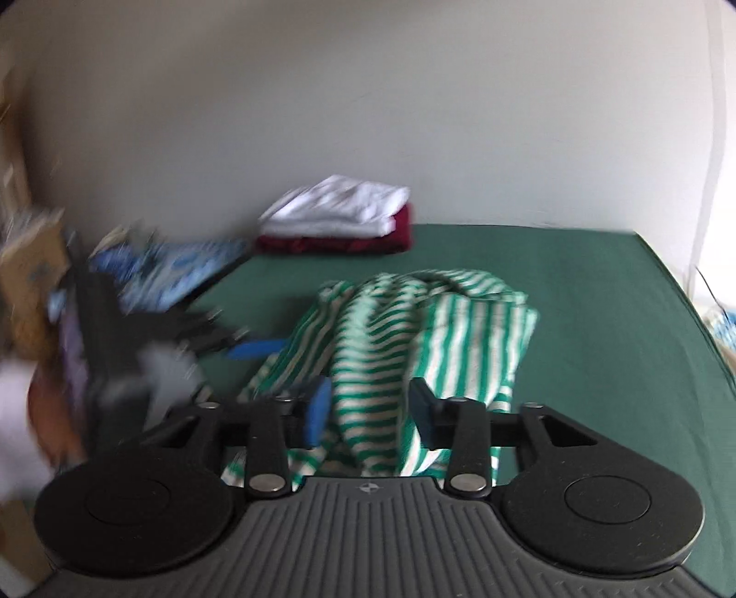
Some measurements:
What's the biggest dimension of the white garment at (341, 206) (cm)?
22.1 centimeters.

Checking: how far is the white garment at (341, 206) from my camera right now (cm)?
50.6 centimeters.

